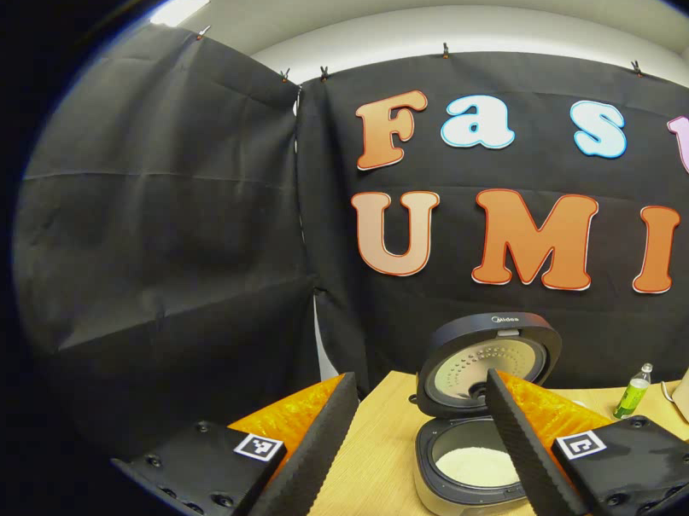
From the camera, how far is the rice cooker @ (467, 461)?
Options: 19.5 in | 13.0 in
13.0 in
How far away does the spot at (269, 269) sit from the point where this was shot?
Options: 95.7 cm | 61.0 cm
95.7 cm
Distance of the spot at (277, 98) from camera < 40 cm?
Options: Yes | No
No
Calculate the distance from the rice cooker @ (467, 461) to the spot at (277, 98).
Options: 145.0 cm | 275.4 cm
145.0 cm
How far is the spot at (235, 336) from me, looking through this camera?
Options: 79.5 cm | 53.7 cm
79.5 cm
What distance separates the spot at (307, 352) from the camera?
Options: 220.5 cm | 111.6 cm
111.6 cm
